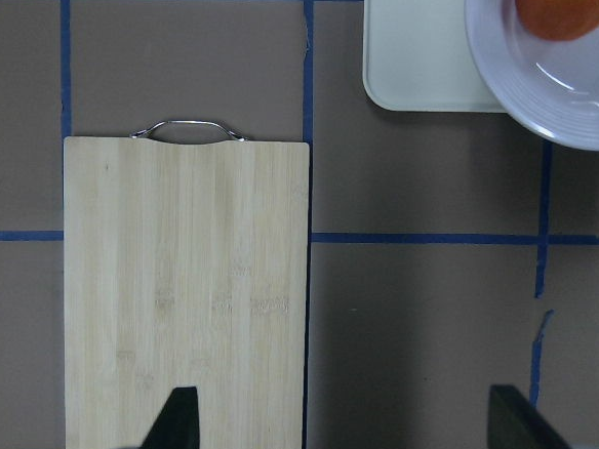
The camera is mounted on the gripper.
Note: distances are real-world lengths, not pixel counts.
| Distance (the spot at (330, 228), the spot at (174, 19)) | 26 cm |
| distance from camera to the spot at (114, 386) | 48 cm |
| the spot at (469, 106)–the spot at (158, 92) distance | 31 cm |
| true distance the spot at (114, 386) to the spot at (310, 299) | 22 cm |
